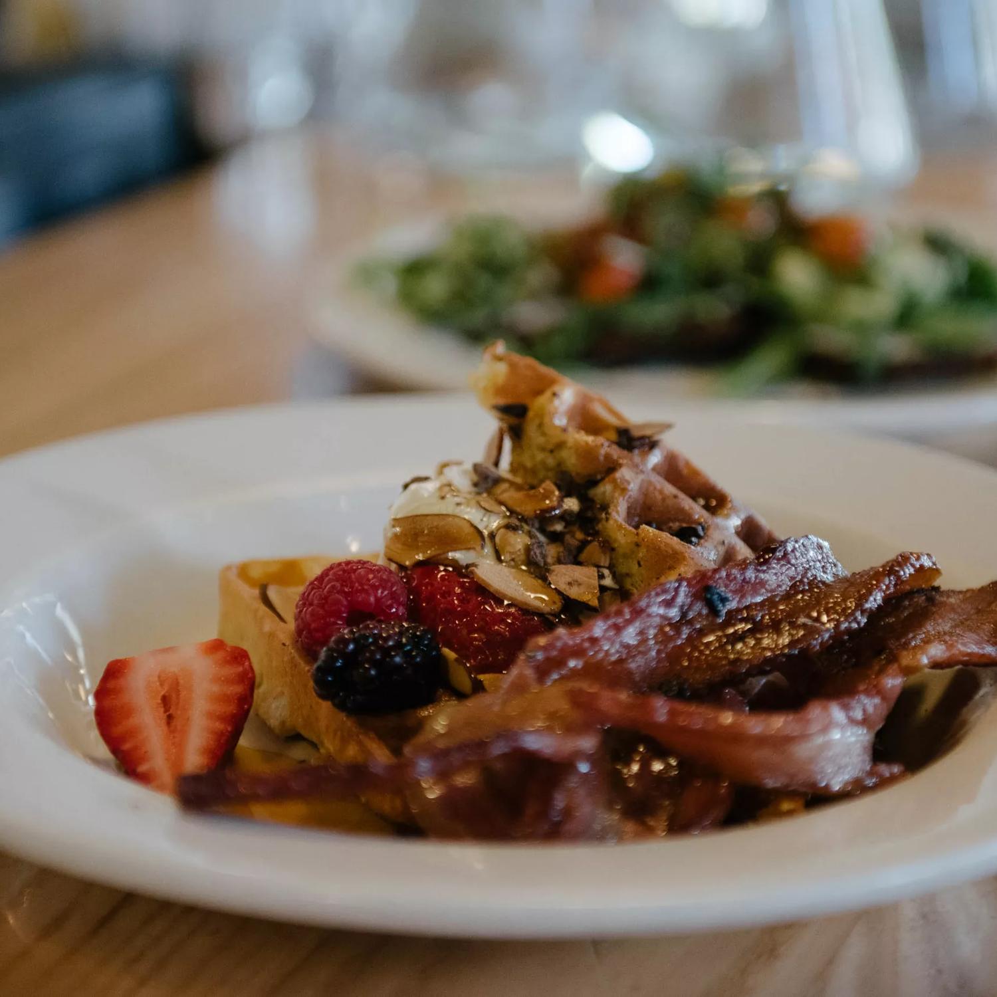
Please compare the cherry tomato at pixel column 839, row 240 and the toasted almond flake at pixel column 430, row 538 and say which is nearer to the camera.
toasted almond flake
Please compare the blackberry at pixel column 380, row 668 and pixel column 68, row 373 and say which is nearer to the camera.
blackberry at pixel column 380, row 668
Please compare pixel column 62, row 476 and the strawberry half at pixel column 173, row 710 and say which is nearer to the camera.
strawberry half at pixel column 173, row 710
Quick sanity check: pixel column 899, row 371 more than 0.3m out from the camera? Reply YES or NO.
YES
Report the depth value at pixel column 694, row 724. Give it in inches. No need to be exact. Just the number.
11
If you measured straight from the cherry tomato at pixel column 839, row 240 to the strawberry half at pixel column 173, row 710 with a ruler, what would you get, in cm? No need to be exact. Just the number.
45
